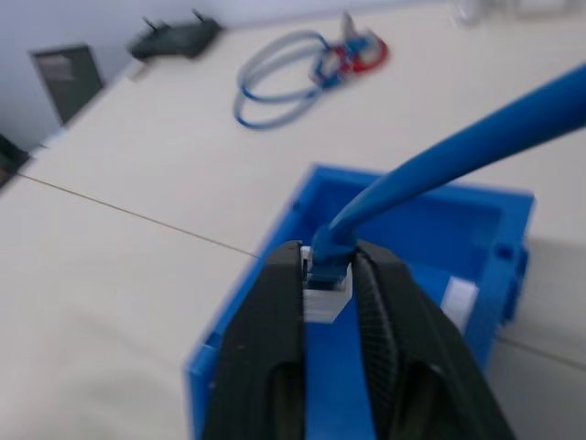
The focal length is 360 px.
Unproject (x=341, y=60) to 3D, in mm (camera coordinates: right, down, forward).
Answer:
(64, -190, 430)

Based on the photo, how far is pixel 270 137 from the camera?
1.331ft

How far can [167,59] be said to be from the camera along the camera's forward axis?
69.7 centimetres

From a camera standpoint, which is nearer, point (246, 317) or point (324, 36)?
point (246, 317)

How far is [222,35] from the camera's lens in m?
0.66

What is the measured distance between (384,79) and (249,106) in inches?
6.68

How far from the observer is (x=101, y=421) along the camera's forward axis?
0.27 meters

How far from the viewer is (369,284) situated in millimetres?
74

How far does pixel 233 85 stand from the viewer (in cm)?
51.5

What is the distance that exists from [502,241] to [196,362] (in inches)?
6.19

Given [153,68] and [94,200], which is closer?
[94,200]

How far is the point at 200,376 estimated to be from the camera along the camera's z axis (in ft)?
0.59

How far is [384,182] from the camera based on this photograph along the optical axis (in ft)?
0.21

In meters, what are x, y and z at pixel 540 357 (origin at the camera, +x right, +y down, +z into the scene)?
(0.132, 0.072, 0.187)

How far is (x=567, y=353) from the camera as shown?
0.604 feet

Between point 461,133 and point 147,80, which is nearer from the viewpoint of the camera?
point 461,133

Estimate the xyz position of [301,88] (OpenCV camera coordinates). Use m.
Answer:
(0.017, -0.161, 0.443)

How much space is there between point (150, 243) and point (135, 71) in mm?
500

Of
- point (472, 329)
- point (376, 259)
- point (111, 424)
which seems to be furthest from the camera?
point (111, 424)

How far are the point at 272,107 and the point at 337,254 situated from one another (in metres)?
0.38

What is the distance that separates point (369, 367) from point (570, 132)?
50 millimetres

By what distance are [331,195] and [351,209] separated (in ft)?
0.53

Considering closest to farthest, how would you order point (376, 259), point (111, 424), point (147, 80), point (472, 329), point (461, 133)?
point (461, 133), point (376, 259), point (472, 329), point (111, 424), point (147, 80)
